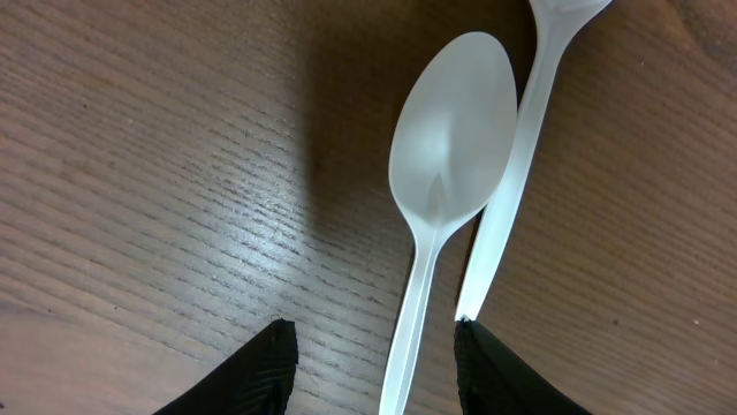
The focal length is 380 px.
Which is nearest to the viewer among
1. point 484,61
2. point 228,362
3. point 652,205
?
point 228,362

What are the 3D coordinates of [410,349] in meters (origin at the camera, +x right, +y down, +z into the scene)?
(0.016, 0.058, 0.153)

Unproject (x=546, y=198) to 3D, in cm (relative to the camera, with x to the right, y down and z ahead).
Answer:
(6.4, -0.4, 13.6)

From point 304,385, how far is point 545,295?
106mm

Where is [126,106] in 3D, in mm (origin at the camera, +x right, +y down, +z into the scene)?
(-79, -33, 119)

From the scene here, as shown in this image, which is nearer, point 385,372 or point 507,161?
point 507,161

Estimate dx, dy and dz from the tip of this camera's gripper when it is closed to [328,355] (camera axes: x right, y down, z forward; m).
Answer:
(-0.016, 0.026, 0.057)

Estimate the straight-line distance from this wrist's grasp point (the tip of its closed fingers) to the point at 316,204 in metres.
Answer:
0.054

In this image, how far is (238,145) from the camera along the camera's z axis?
124 millimetres

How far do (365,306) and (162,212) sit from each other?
0.081 metres

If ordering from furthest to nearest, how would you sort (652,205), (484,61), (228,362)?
(652,205) > (484,61) > (228,362)

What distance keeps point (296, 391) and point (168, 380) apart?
0.052 meters

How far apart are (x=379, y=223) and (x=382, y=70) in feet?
0.170

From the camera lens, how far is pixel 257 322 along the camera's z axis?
14.6 cm

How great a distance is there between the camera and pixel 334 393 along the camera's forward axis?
0.159 m

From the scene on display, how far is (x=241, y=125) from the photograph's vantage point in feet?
0.401

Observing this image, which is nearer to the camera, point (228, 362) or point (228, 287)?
point (228, 362)

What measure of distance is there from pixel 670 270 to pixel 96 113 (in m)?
0.218

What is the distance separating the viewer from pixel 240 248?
13.5cm

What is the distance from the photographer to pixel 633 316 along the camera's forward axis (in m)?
0.154

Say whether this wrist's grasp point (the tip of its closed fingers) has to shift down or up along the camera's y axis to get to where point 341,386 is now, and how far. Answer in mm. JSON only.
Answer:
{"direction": "down", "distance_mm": 42}

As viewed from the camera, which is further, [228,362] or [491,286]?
[491,286]

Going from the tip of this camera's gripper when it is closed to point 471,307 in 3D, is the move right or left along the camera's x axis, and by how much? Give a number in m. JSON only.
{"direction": "right", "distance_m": 0.041}

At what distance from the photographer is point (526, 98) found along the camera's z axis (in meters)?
0.124

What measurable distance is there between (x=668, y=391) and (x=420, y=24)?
19.2 cm

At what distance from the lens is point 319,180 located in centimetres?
12.9

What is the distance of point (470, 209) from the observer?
0.426 ft
